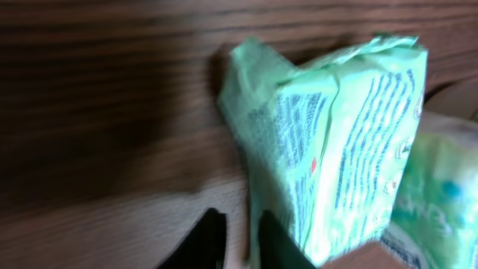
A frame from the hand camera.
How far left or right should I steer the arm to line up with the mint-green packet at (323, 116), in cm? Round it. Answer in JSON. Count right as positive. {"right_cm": 3}
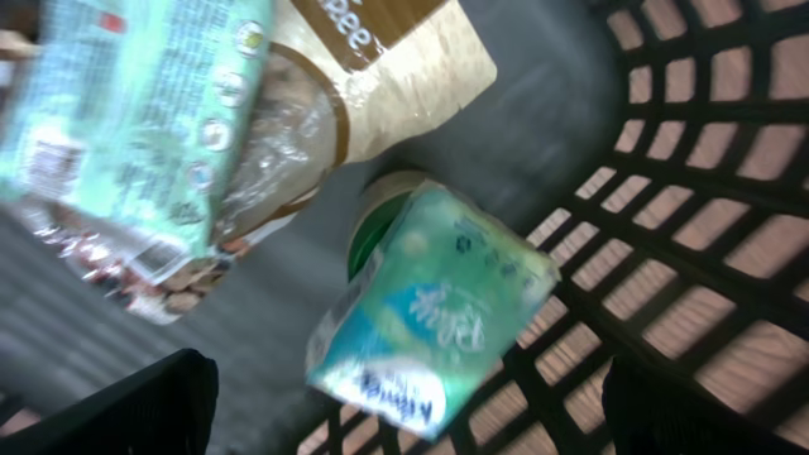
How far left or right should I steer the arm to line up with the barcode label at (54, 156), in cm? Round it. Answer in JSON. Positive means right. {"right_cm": -13}
